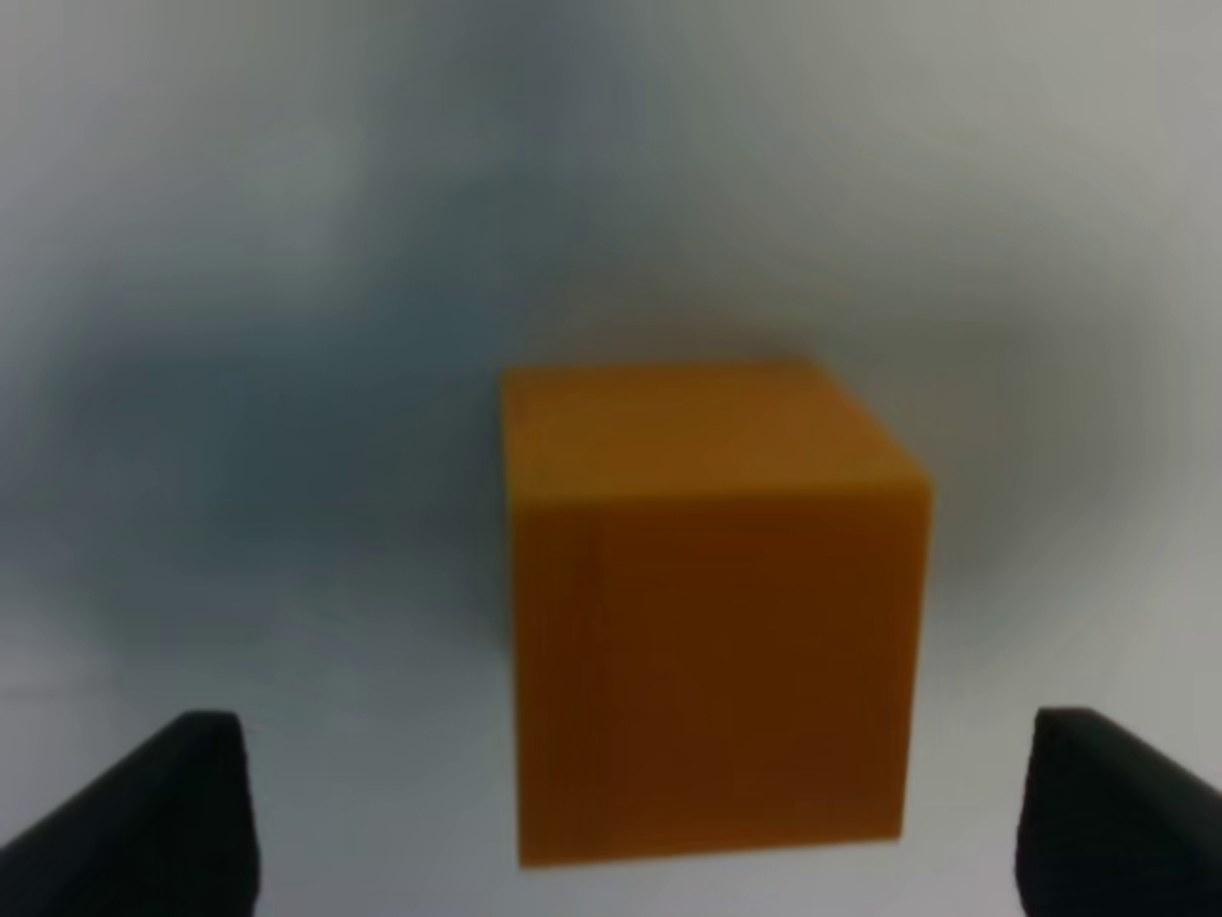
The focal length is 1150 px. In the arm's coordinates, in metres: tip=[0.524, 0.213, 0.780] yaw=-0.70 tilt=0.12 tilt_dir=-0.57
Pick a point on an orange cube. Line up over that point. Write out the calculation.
Orange cube: at (718, 524)
Spot straight below the gripper: (653, 748)
Gap right in the picture: about 0.005 m
Gap up in the picture: about 0.029 m
Picture right, in the arm's axes = (cos(yaw), sin(yaw)) = (cos(-0.70), sin(-0.70)) = (0.765, -0.644)
Picture up, in the arm's axes = (-sin(yaw), cos(yaw)) = (0.644, 0.765)
Move = gap right * picture right + gap up * picture up = 0.005 * (0.765, -0.644) + 0.029 * (0.644, 0.765) = (0.023, 0.019) m
Target = tip + move = (0.524, 0.213) + (0.023, 0.019) = (0.547, 0.232) m
Distance to move = sqrt(0.023^2 + 0.019^2) = 0.030 m
Lined up before moving (within 0.02 m)? 0.030 >= 0.02, so no
